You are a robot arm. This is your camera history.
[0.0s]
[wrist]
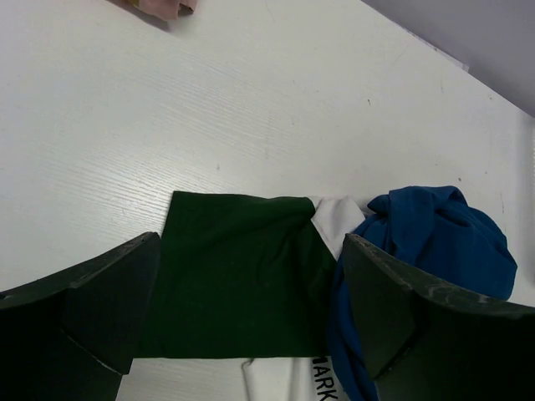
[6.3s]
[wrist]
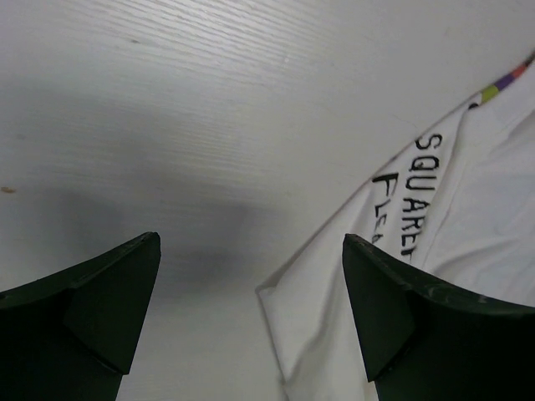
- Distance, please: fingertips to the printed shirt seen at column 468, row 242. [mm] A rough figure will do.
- The fingertips are 233 mm from the printed shirt seen at column 468, row 242.
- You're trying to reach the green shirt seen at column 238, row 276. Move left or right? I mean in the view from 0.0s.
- Left, as far as I can tell.
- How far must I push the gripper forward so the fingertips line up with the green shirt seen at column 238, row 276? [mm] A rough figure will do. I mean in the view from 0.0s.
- 80 mm or so.
